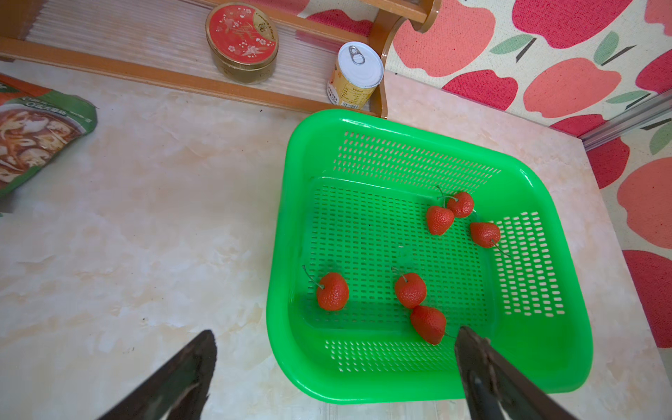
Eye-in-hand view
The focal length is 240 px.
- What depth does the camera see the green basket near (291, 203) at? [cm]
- The distance between the lens and the green basket near (291, 203) is 22.1 cm.
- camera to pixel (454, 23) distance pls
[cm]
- The depth of pixel (454, 23) is 41.9 cm.
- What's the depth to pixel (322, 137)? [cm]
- From the lens, pixel (322, 137) is about 27.7 cm away.
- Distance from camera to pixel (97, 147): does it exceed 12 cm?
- Yep
